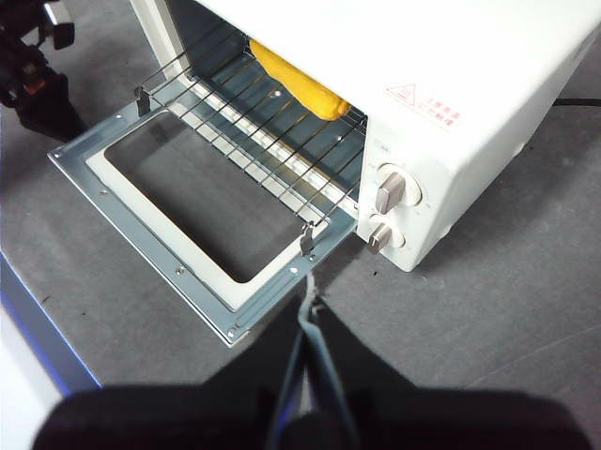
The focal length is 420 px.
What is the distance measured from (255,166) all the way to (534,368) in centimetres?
33.9

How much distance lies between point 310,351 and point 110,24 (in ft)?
2.155

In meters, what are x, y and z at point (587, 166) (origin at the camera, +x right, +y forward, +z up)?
(0.310, 0.471, 0.064)

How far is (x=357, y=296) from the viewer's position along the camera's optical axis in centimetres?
41.6

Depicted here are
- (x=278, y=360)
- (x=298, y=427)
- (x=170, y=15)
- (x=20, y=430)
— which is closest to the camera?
(x=278, y=360)

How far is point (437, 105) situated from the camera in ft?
0.845

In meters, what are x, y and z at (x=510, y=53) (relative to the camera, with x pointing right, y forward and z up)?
(0.130, 0.274, 0.110)

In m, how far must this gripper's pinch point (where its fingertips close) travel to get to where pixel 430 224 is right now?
0.192

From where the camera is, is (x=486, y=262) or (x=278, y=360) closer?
(x=278, y=360)

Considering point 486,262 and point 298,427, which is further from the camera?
point 486,262

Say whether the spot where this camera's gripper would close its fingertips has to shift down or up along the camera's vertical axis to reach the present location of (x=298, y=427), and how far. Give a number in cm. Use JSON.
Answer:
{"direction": "down", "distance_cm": 3.1}

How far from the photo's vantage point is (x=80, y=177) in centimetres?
43.7

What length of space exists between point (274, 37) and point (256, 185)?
206 millimetres

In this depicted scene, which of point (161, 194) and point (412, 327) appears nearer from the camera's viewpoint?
point (412, 327)

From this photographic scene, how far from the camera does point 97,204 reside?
1.388 feet

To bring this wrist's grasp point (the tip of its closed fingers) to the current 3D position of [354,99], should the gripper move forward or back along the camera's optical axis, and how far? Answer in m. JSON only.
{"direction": "forward", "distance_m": 0.133}

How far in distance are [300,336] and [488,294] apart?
358mm

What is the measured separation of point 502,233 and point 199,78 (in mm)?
374

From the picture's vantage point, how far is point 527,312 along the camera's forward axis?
0.401 m

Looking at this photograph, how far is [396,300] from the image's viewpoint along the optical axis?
0.413m

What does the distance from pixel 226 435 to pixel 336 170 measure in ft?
1.365

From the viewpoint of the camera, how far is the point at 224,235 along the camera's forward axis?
451 millimetres

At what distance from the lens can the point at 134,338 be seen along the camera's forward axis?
0.405 metres

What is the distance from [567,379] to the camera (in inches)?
14.70

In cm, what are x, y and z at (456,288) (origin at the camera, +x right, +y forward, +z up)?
(14.5, 41.5, -6.3)

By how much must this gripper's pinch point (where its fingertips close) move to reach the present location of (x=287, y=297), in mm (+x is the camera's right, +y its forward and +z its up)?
(-20, 281, -47)

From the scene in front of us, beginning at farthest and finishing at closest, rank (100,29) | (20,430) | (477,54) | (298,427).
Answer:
(100,29) → (20,430) → (477,54) → (298,427)
